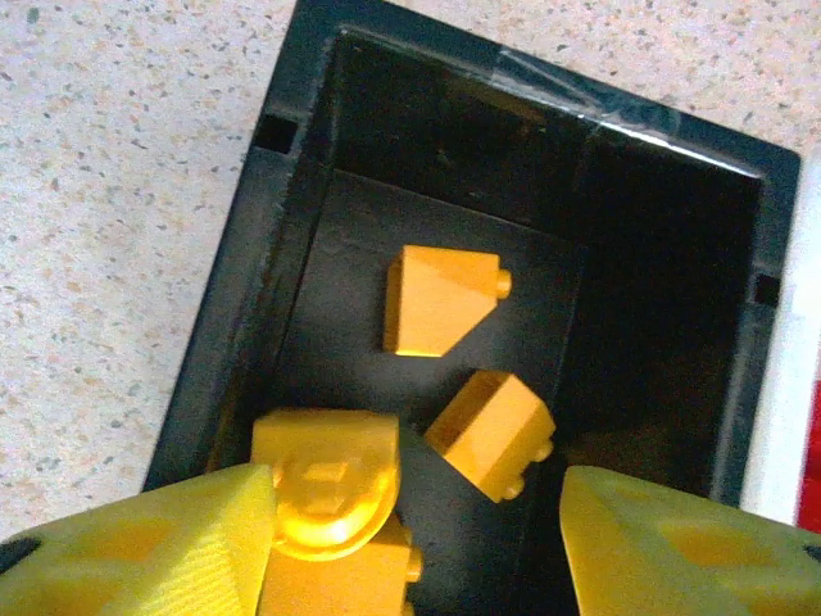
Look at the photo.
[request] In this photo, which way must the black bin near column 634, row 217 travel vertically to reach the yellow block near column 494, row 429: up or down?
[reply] down
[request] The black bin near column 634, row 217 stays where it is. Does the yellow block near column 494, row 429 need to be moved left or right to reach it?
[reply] right
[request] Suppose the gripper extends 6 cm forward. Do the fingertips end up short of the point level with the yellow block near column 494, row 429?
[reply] no
